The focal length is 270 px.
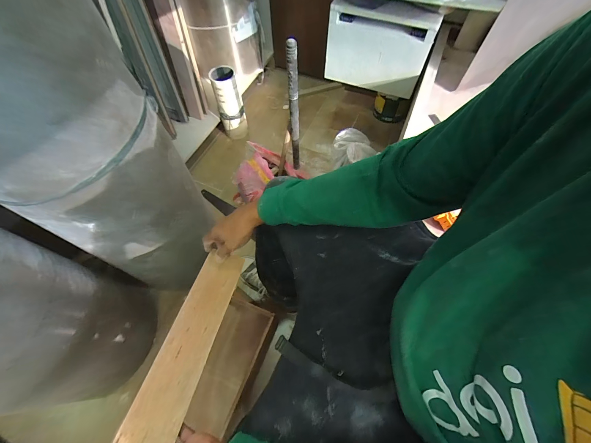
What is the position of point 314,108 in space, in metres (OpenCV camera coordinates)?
(0.103, -0.617, 1.458)

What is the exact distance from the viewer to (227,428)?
0.702 meters

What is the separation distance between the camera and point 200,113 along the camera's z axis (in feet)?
4.166

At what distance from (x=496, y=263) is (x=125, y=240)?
688 mm

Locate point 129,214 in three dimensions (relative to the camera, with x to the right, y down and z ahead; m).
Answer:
(-0.346, -0.014, 0.554)

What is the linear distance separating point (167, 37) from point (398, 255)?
1138mm

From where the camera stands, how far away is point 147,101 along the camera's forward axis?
0.541m

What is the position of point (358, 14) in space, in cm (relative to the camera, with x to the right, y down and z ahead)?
(21.3, -70.5, 90.5)

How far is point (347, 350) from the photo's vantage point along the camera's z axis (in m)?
0.436

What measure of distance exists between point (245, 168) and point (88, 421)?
937 millimetres

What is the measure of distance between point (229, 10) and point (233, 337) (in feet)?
4.463

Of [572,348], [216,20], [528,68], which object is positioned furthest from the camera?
[216,20]

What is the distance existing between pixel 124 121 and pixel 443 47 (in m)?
1.175

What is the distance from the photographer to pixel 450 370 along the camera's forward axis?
0.298 metres

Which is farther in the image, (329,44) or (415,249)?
(329,44)

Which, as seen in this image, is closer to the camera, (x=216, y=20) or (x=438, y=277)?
(x=438, y=277)

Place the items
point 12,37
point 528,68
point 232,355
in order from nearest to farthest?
point 528,68 < point 12,37 < point 232,355

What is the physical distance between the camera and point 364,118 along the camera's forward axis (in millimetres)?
1450

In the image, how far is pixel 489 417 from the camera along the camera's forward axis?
0.835ft

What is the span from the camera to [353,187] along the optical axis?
17.41 inches

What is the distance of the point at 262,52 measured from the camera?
1446 mm

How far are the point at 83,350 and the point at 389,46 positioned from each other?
4.179 ft

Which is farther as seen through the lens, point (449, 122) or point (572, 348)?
point (449, 122)
